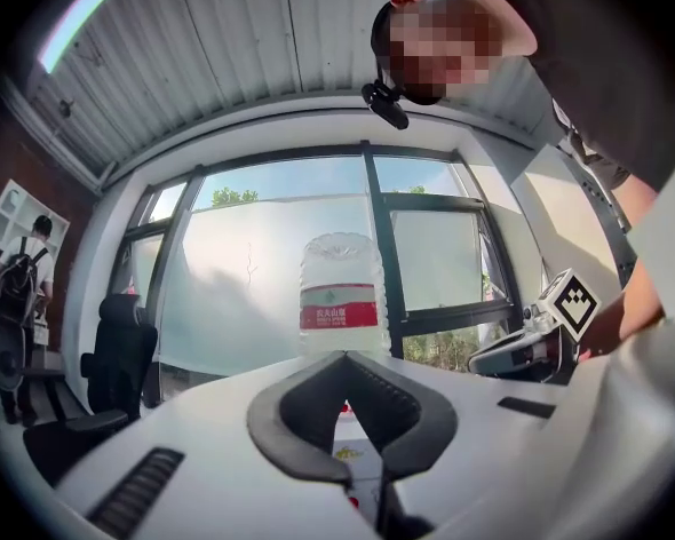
The surface at column 193, row 200 lies at roughly 128 centimeters from the camera.
The additional distance from the camera to the surface at column 409, row 136, beyond the surface at column 365, row 240, is 76 centimeters.
Between the surface at column 228, row 365 and the surface at column 262, row 219, the more distant from the lens is the surface at column 262, row 219.
The distance from the camera to the surface at column 270, row 130 is 114 centimeters.
The surface at column 239, row 257 sits 107 centimeters from the camera.
